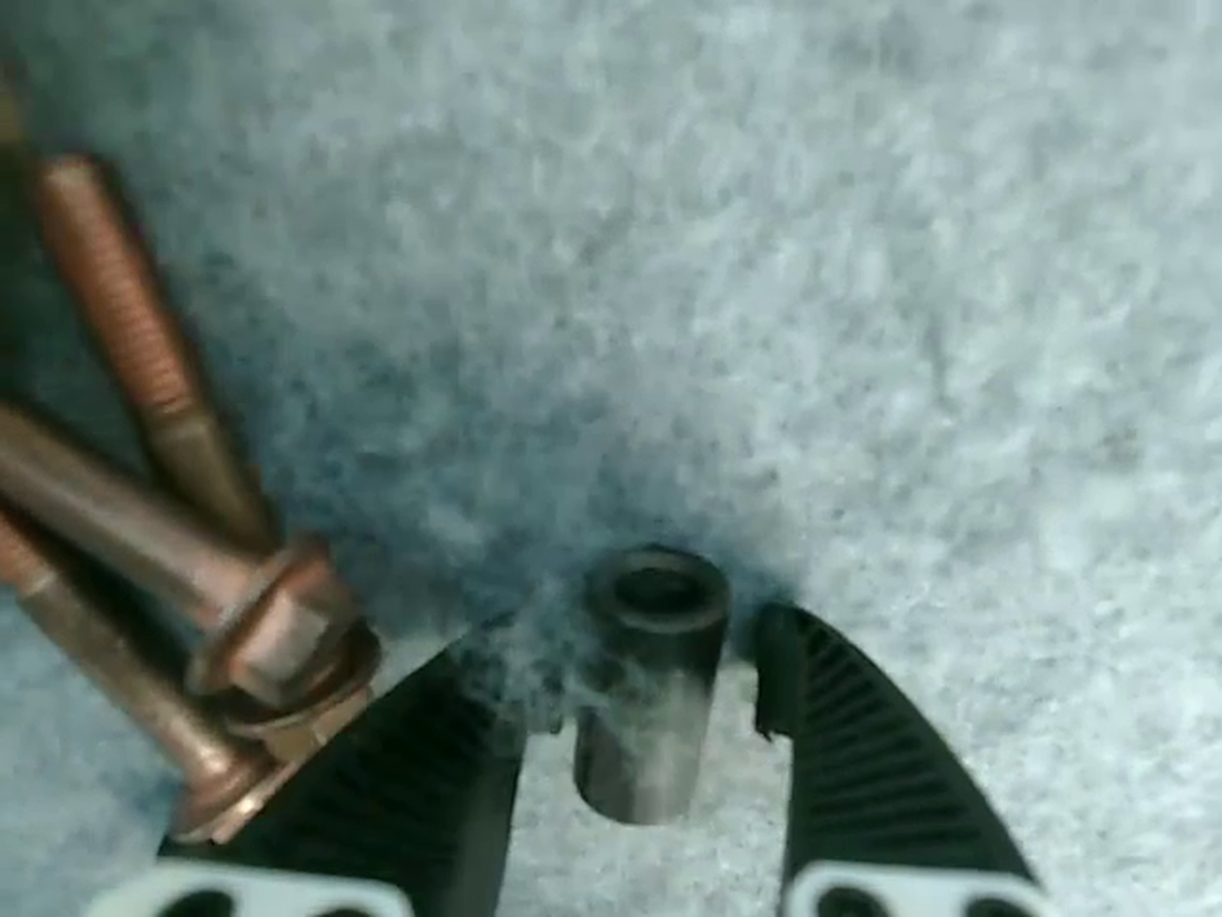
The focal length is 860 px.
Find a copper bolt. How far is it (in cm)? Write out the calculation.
Position in the image: (100, 256)
Endpoints: (54, 160), (241, 543)
Size in pixels = sqrt((241 - 54)^2 + (543 - 160)^2) = 426 px
Actual size ≈ 4.4 cm
Distance from the camera = focal length * actual size / size in pixels = 860 * 4.4 / 426 = 8.9 cm
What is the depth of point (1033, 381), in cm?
10.2
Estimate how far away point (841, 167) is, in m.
0.09
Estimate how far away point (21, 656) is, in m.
0.12
